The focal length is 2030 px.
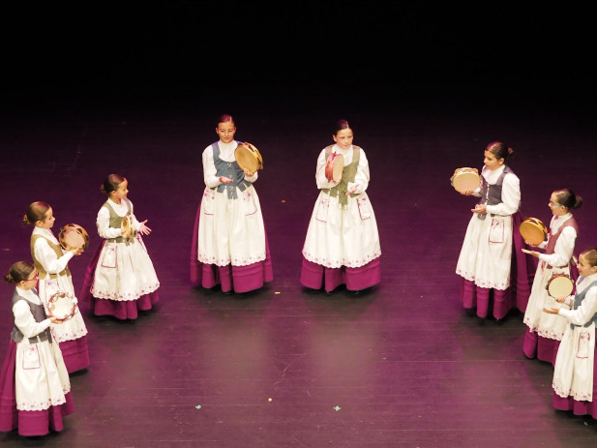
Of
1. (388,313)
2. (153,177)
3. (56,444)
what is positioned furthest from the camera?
(153,177)

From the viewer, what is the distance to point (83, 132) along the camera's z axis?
1963 cm

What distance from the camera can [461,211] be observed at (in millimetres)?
16934

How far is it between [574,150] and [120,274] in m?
6.35

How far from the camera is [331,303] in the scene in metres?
14.6

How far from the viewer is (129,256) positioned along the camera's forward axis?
538 inches

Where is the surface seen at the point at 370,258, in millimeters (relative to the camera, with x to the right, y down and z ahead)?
(514, 250, 14531)

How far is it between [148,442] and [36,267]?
4.45 feet

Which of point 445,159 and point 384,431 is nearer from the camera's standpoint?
point 384,431

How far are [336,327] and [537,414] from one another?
85.7 inches

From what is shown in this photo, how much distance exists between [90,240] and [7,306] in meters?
1.80

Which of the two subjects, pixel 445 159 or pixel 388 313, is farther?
pixel 445 159

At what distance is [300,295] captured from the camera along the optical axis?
14.7 metres

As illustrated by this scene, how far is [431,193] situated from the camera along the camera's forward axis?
17.5 metres

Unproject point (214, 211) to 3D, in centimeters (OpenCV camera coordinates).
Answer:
(-59, -9, 1427)

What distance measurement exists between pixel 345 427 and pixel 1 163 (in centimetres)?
728

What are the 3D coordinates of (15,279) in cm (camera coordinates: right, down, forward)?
(-154, 30, 1104)

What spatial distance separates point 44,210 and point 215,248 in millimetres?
2493

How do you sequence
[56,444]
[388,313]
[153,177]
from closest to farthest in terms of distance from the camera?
[56,444], [388,313], [153,177]

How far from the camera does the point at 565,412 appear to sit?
484 inches

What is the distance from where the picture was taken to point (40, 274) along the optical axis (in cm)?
1238

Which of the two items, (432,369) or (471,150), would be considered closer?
(432,369)

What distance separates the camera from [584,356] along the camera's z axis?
461 inches
